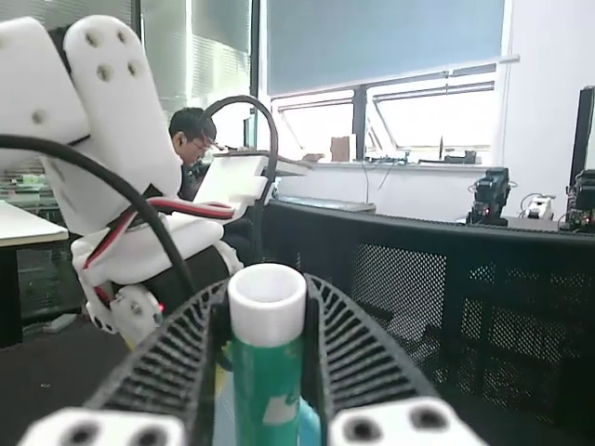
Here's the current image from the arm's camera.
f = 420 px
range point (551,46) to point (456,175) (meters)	0.82
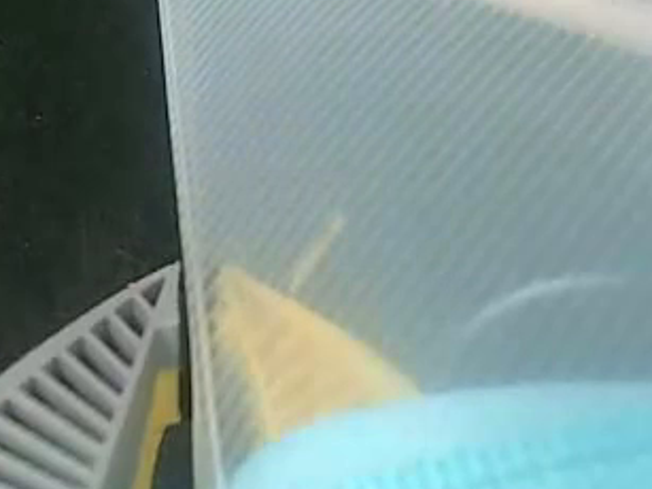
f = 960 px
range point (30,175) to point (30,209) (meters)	0.01
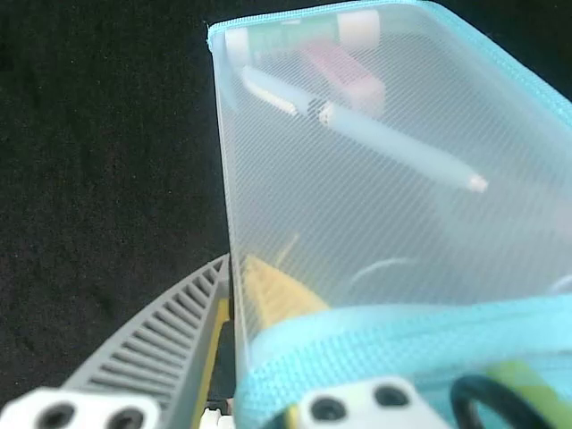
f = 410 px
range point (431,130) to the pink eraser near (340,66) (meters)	0.06
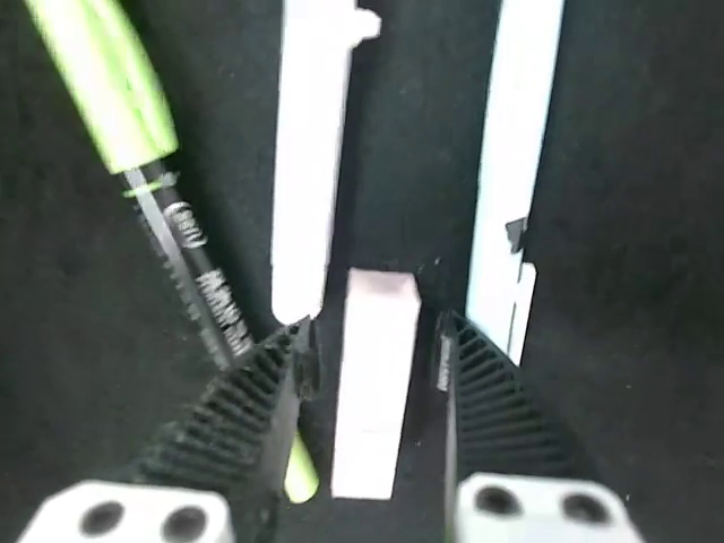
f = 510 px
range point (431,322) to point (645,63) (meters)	0.08
